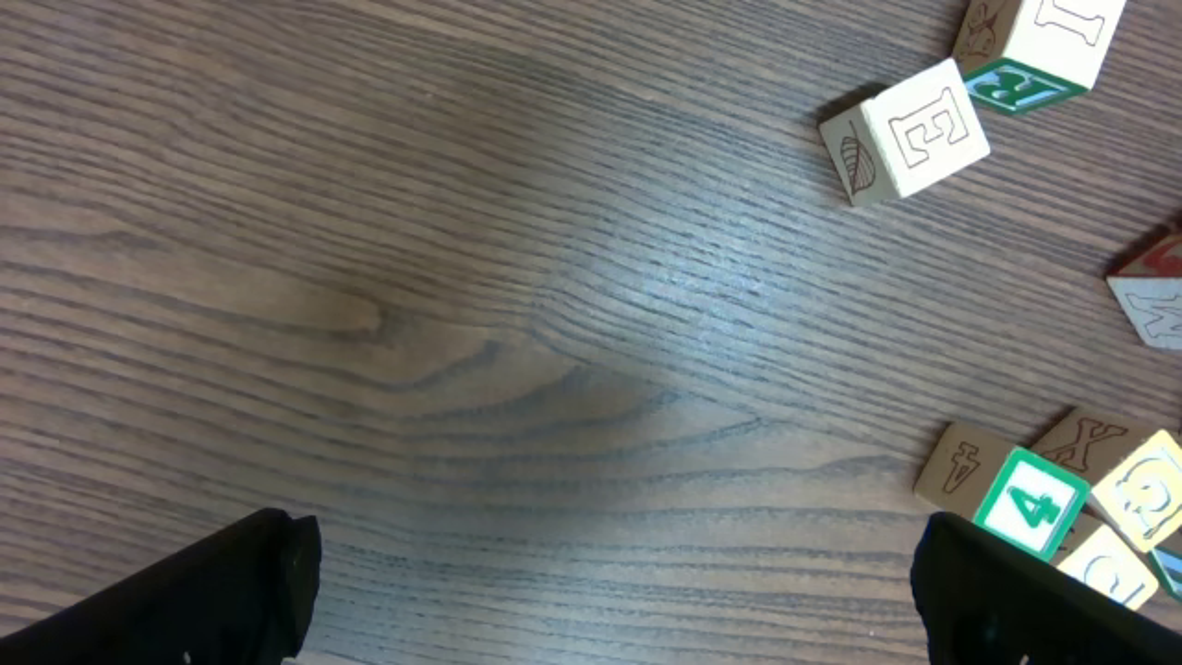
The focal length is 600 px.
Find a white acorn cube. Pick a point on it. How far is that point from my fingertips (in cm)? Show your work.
Where the fingertips would meet: at (586, 546), depth ≈ 9.5 cm
White acorn cube: at (905, 139), depth ≈ 17.2 cm
Ahead = object depth - fingertip depth = 17.2 - 9.5 = 7.7 cm
Right of the fingertips ≈ 9.2 cm
Down from the fingertips ≈ -9.0 cm
Total distance = √(ahead² + right² + down²) = √(7.7² + 9.2² + (-9.0)²) = 15.0 cm
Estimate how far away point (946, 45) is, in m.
0.20
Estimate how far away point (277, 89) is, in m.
0.19
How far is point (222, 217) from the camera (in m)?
0.19
